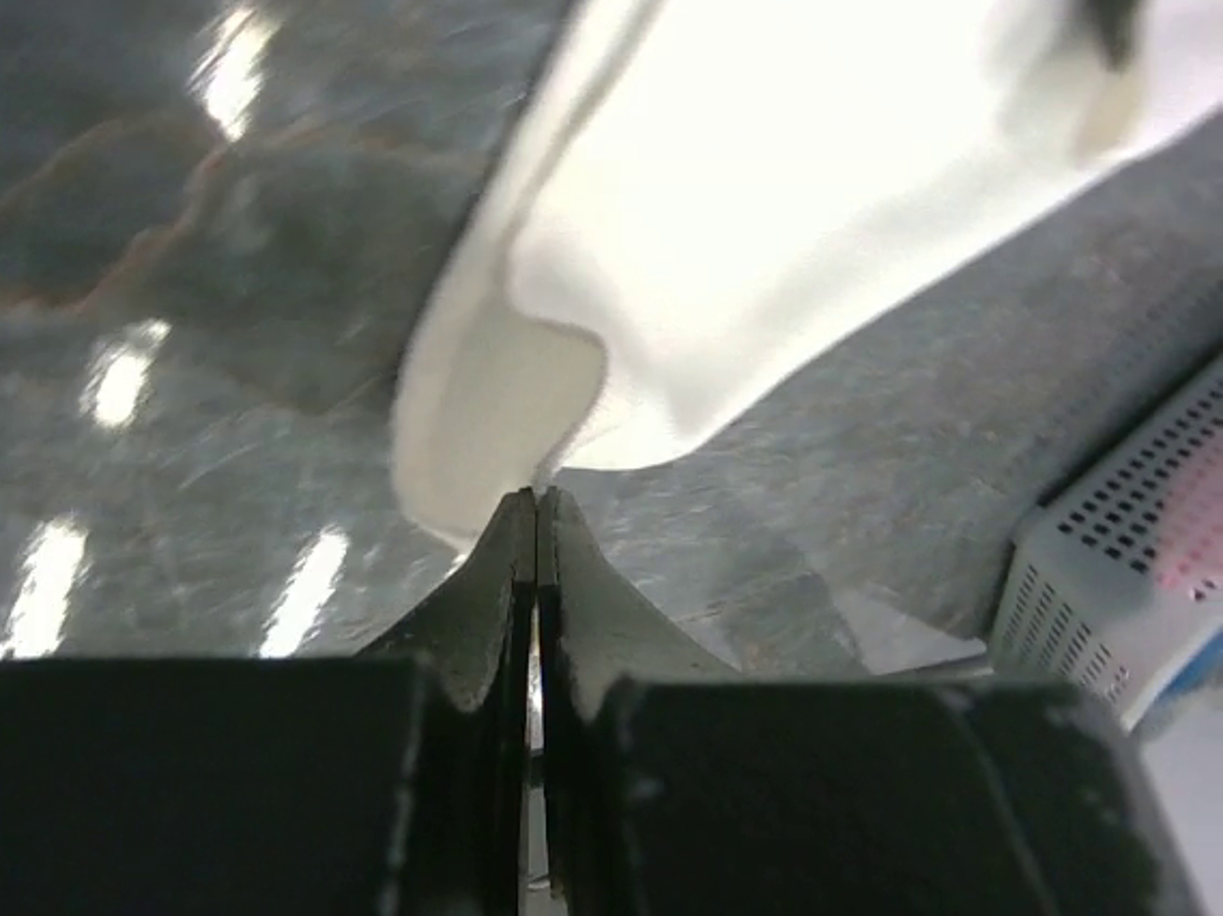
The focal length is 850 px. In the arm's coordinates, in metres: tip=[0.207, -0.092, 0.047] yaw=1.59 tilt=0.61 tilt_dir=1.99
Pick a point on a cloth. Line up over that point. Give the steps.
Cloth: at (815, 93)
Where the gripper would land: (425, 383)
Error right in the image ~ 0.105 m
Error up in the image ~ 0.043 m
Image right, in the arm's axes = (cos(yaw), sin(yaw)) = (cos(1.59), sin(1.59)) = (-0.019, 1.000)
Image up, in the arm's axes = (-sin(yaw), cos(yaw)) = (-1.000, -0.019)
Move = error right * image right + error up * image up = 0.105 * (-0.019, 1.000) + 0.043 * (-1.000, -0.019) = (-0.045, 0.104) m
Goal = tip + move = (0.207, -0.092) + (-0.045, 0.104) = (0.162, 0.012) m
Length of the move = sqrt((-0.045)**2 + 0.104**2) = 0.113 m
Lined up to begin with (within 0.02 m)? 0.113 >= 0.02, so no
